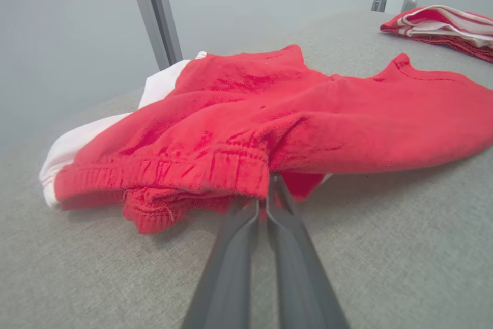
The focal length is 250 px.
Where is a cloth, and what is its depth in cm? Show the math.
Location: (436, 24)
Opposite edges: (456, 49), (465, 12)
Size in the image = √((465 - 456)² + (49 - 12)²) = 38 px
Real size ≈ 4.9 cm
Distance from the camera = focal length × real size / size in the image = 250 × 4.9 / 38 = 32.2 cm
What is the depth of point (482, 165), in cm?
19.9
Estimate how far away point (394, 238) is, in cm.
15.4
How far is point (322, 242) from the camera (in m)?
0.150
